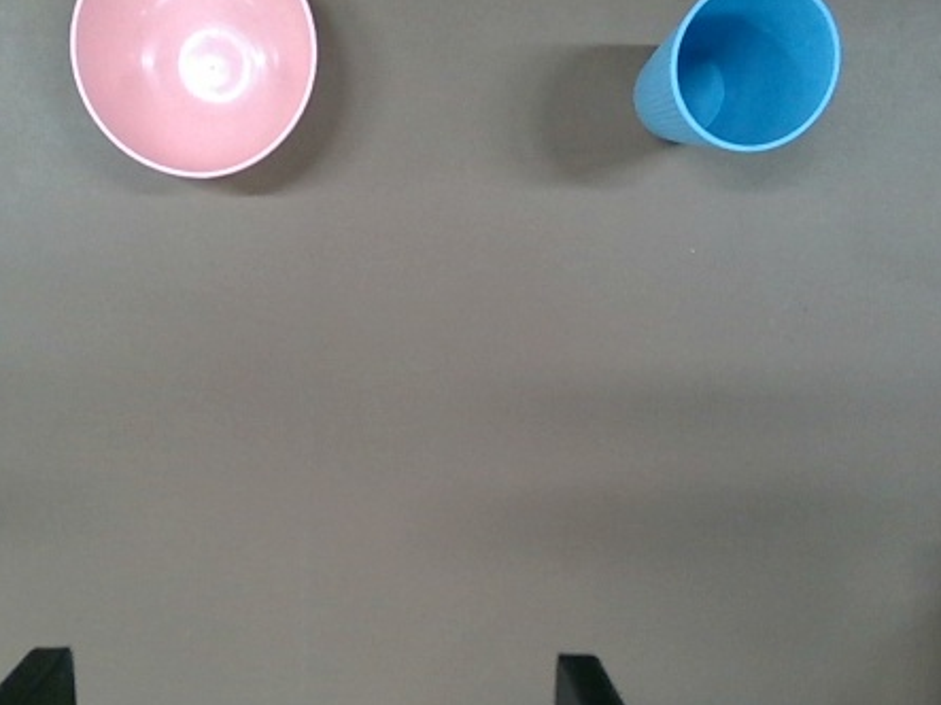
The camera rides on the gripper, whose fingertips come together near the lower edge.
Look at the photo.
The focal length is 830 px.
Tell me the horizontal and vertical moves to align the end effector with the bowl @ (194, 24). I need it in cm.
left: 9.4, up: 22.7
Distance the end effector must still advance to draw level with the bowl @ (194, 24)? I need it in cm. Digits only.
35.0
